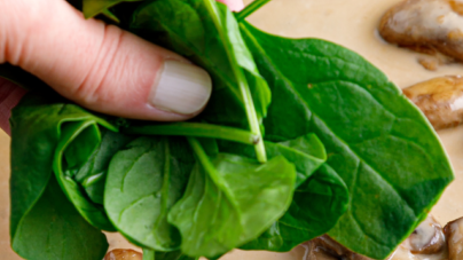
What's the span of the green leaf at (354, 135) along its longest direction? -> 7.8 centimetres
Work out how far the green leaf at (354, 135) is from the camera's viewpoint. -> 40.7 centimetres
